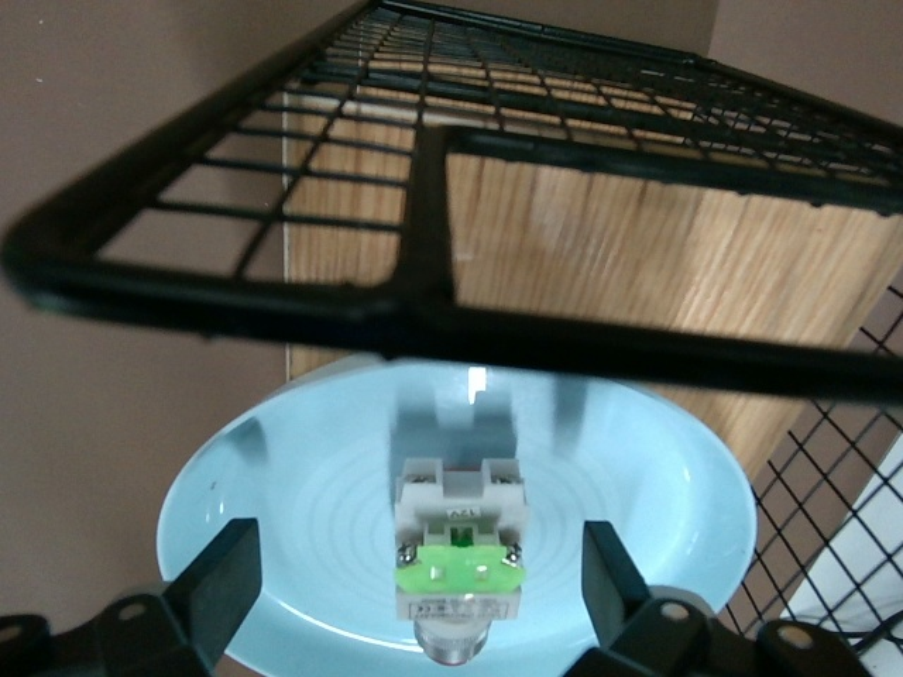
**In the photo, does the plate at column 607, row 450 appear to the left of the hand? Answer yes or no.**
No

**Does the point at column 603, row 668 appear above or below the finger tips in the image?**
Below

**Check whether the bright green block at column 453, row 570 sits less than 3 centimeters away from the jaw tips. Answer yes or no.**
Yes

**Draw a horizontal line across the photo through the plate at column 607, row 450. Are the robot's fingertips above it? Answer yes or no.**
No

